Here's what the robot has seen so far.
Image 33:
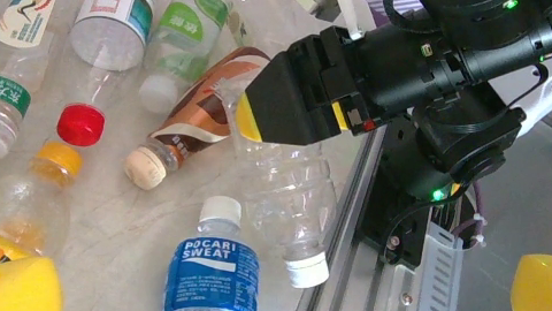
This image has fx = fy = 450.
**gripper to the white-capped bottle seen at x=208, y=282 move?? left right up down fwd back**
left 4.6cm, then down 14.9cm, then forward 13.8cm

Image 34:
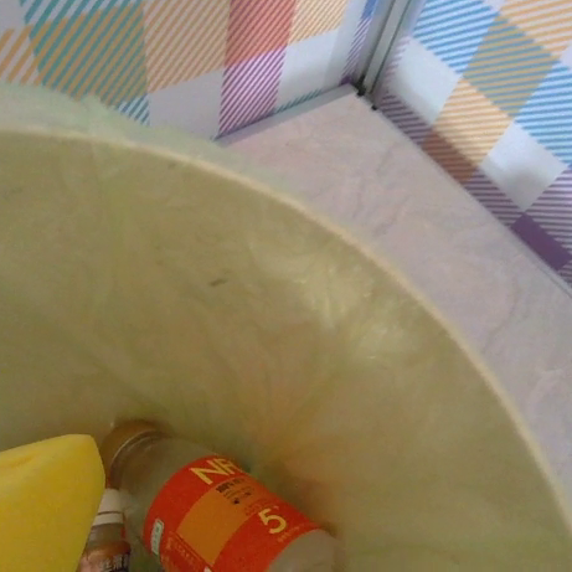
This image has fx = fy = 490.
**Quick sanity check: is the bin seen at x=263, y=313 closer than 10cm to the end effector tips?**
yep

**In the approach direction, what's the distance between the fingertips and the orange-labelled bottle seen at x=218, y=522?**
8.2cm

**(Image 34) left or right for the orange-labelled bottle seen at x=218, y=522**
left

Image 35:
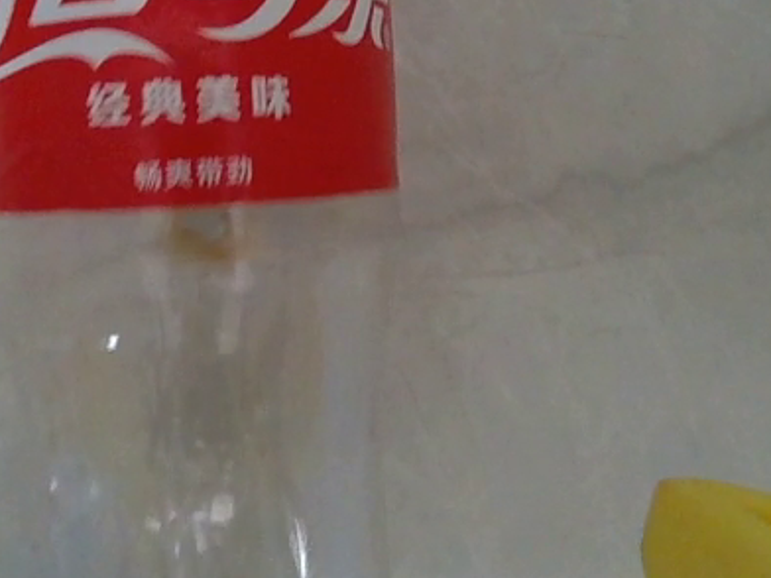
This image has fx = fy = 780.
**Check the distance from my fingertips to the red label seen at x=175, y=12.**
6.1cm

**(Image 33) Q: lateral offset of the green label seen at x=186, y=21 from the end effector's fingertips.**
left 9.0cm

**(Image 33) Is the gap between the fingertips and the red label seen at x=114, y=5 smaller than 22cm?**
nope

